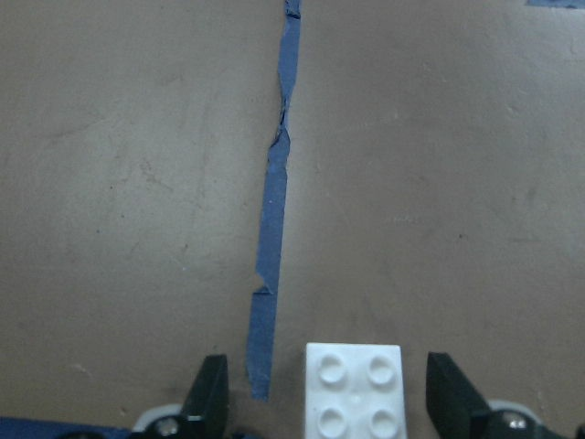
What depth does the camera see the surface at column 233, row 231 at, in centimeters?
It's roughly 18.3 cm from the lens.

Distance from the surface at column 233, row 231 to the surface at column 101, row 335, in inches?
Approximately 2.6 in.

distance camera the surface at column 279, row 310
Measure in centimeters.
16.9 cm.

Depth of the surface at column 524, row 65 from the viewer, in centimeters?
Maybe 22.5 cm.

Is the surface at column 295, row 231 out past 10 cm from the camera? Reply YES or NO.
YES

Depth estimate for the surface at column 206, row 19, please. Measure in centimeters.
23.6 cm.

